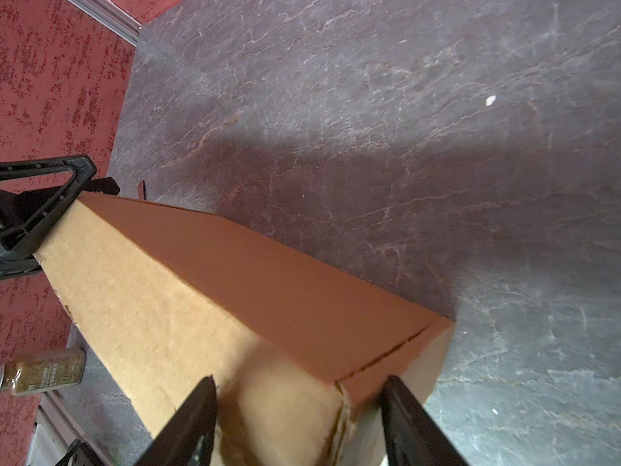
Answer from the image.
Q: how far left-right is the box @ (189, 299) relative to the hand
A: Just about 4.4 centimeters left.
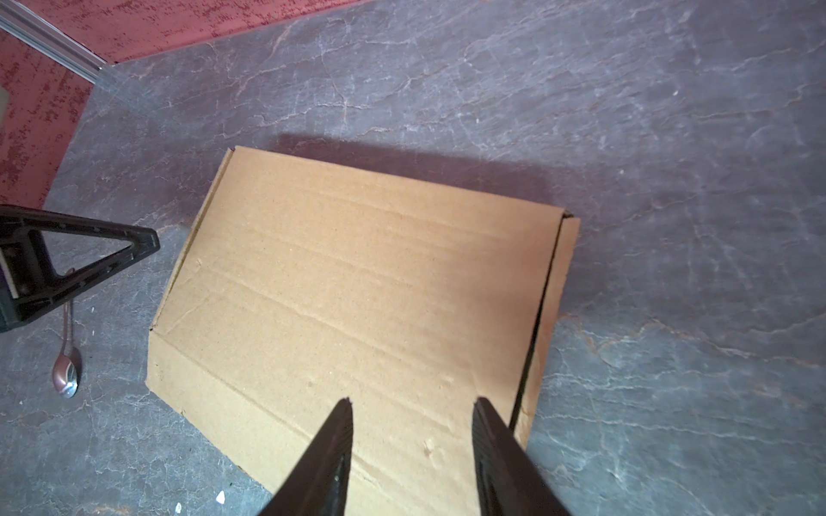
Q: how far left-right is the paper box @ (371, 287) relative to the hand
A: Just about 2.4 centimeters left.
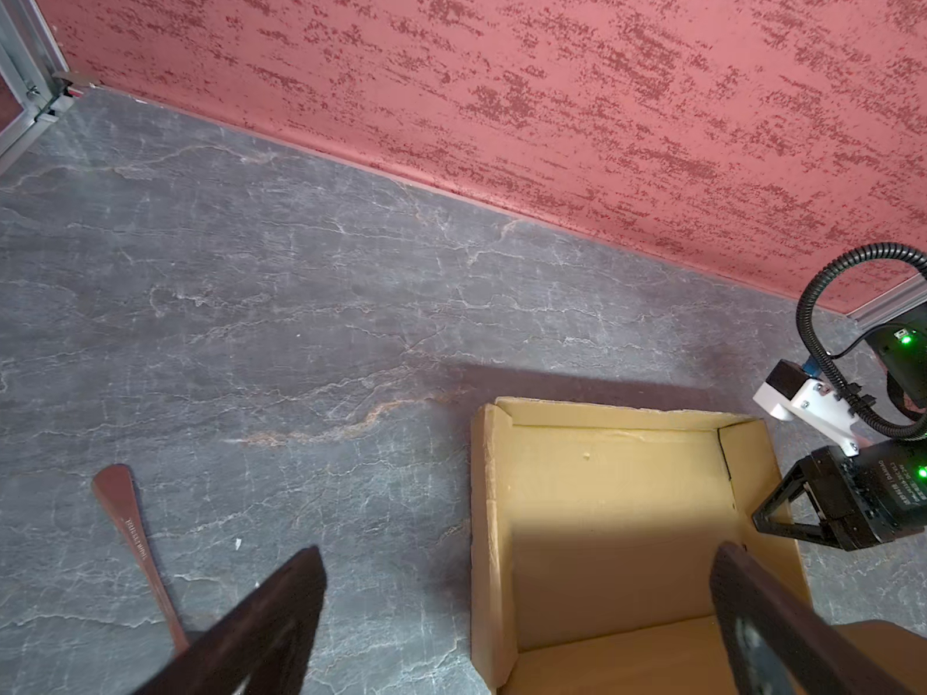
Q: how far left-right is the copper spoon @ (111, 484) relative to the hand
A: Just about 25.3 centimeters left.
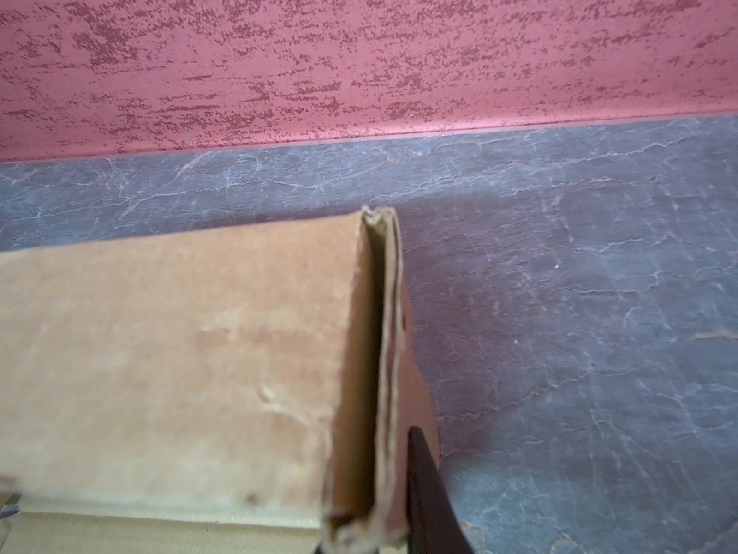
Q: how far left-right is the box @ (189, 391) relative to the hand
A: Just about 4.8 centimeters left.
